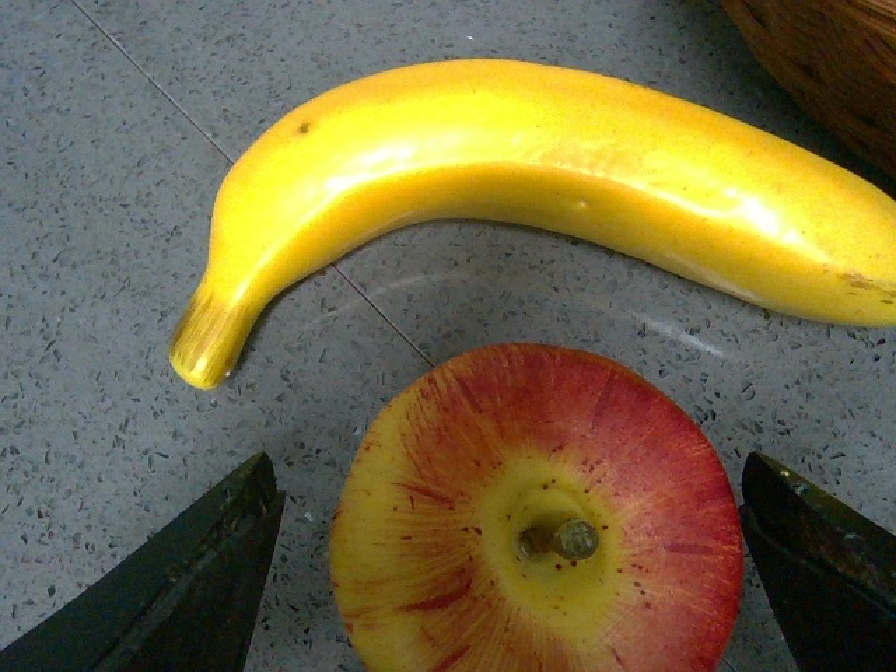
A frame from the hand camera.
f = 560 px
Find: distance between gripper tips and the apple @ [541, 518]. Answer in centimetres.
Looks like 1.8 cm.
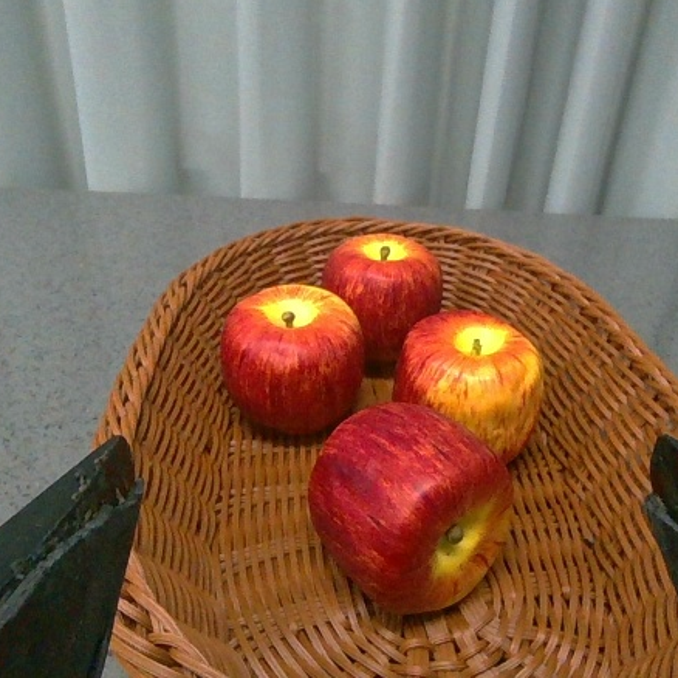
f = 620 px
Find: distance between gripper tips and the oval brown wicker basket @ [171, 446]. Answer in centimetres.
Looks like 17.8 cm.
